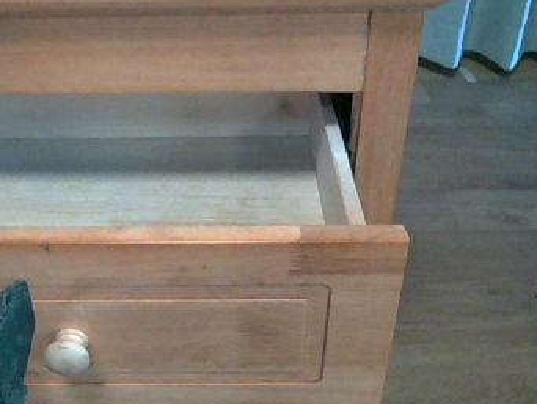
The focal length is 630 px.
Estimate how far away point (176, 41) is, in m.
0.429
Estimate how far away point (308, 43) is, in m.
0.430
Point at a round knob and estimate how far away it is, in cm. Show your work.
Position in the image: (66, 357)
Endpoints: (67, 329), (67, 374)
Size in pixels = 374 - 329 = 45 px
Physical size ≈ 2.4 cm
Depth = focal length × physical size / size in pixels = 630 × 2.4 / 45 = 33.6 cm
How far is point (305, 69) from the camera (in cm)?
44.1
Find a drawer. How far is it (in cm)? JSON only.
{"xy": [234, 197], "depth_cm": 51.9}
